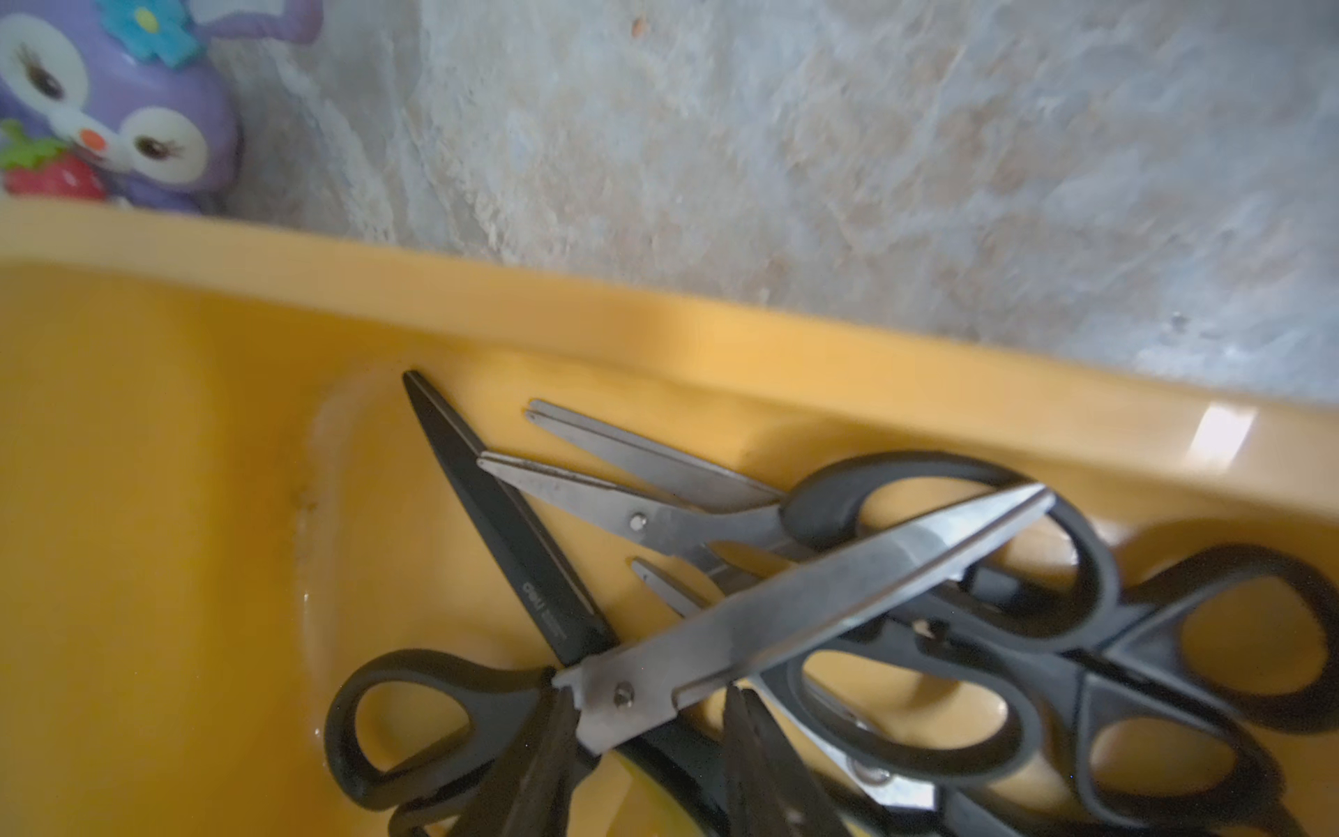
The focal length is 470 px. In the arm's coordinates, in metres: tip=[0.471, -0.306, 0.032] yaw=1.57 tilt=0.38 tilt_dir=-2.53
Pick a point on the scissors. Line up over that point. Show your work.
Scissors: pixel (1076, 692)
Spot straight below the gripper: (654, 699)
Gap right in the image ≈ 0.075 m
Gap up in the image ≈ 0.010 m
Image right, in the arm's axes = (cos(yaw), sin(yaw)) = (cos(1.57), sin(1.57)) = (0.001, 1.000)
Image up, in the arm's axes = (-sin(yaw), cos(yaw)) = (-1.000, 0.001)
Move = gap right · image right + gap up · image up = 0.075 · (0.001, 1.000) + 0.010 · (-1.000, 0.001) = (-0.010, 0.075) m
New position = tip + move = (0.471, -0.306) + (-0.010, 0.075) = (0.461, -0.231) m
Length of the move = √((-0.010)² + 0.075²) = 0.076 m
Lined up before moving (within 0.02 m)? 0.076 ≥ 0.02, so no
